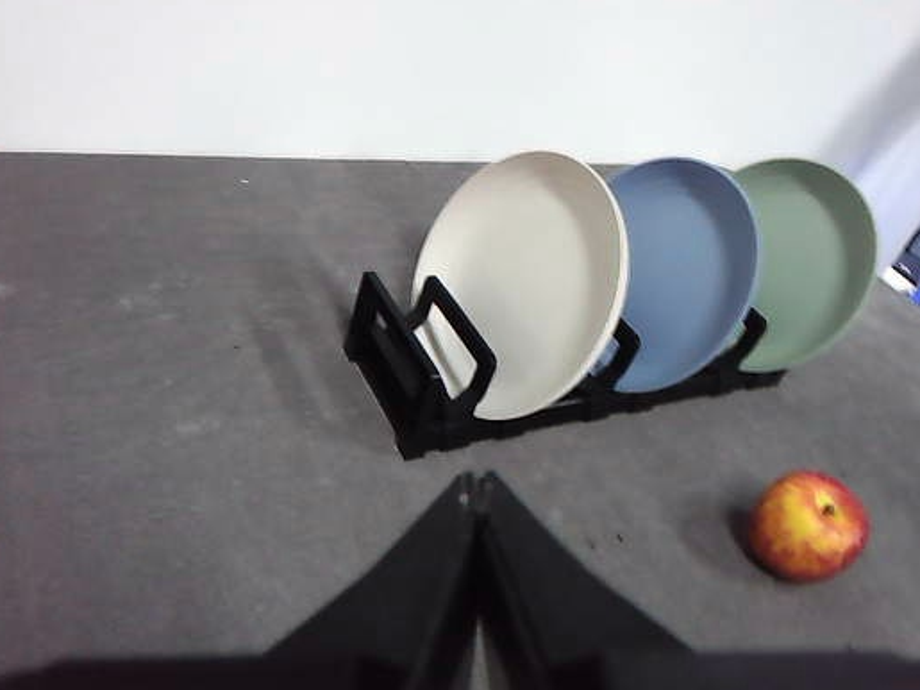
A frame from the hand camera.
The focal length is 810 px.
At what distance from the camera does the rack at x=429, y=419 appear, in metres? No need to be exact. Return JSON.
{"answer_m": 0.55}
The rack at x=429, y=419, relative to the gripper: left side or right side? Return JSON.
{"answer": "left"}
